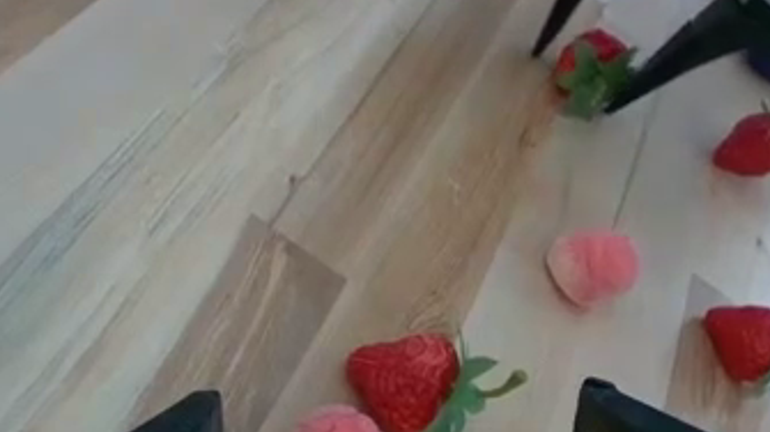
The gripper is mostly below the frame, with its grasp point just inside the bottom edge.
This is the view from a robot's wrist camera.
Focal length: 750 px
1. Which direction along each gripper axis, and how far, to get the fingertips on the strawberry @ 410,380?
Right by 1.5 cm / down by 4.6 cm / forward by 10.4 cm
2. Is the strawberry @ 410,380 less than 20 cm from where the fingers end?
Yep
